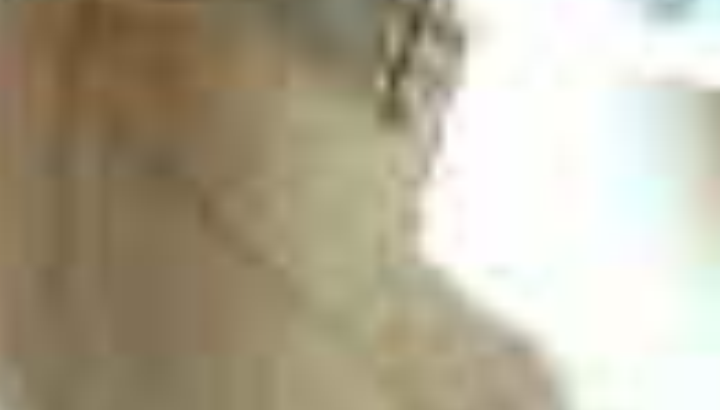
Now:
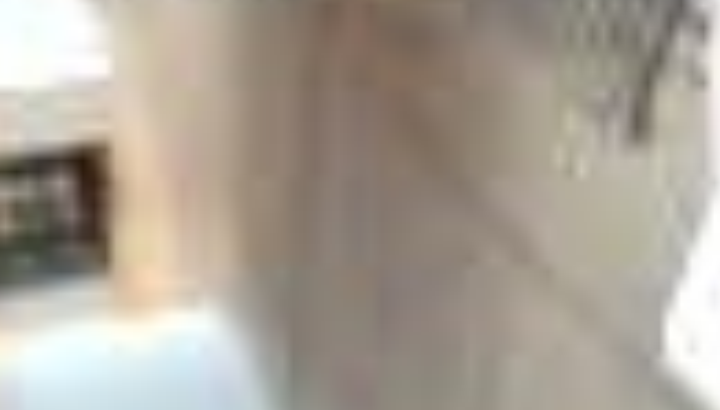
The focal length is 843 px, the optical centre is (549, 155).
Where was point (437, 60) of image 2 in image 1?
[188, 98]
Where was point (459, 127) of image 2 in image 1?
[216, 165]
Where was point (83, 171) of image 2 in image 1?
out of view
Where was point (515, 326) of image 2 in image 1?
[281, 367]
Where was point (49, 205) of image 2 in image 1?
out of view
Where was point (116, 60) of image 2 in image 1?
out of view
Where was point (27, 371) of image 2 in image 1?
out of view
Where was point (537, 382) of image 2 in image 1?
out of view
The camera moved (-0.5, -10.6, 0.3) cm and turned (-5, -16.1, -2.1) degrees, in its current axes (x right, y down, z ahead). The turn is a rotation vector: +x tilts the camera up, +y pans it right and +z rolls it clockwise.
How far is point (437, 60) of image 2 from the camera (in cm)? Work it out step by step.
Same point in image 1: (188, 98)
Lens distortion: too large to triangulate
Estimated depth: about 221.8 cm
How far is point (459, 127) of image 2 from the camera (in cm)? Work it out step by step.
Same point in image 1: (216, 165)
Lens distortion: too large to triangulate
Estimated depth: about 217.0 cm
